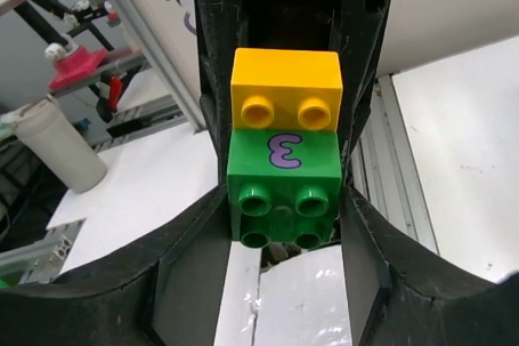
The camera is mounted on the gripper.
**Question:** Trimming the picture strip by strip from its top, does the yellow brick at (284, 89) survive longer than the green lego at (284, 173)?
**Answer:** No.

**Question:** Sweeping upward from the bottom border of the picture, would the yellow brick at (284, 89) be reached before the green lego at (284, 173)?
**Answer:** No.

